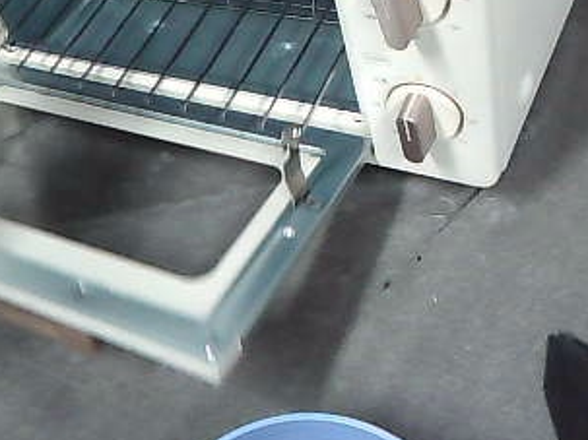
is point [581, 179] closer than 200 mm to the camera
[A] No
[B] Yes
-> [A] No
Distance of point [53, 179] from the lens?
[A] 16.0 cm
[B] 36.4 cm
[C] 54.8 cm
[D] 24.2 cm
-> [C] 54.8 cm
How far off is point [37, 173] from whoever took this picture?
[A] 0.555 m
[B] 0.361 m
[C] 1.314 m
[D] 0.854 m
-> [A] 0.555 m
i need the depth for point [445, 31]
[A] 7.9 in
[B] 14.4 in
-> [B] 14.4 in
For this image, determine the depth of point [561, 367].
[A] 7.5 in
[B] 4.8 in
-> [B] 4.8 in
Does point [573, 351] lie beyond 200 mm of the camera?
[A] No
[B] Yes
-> [A] No
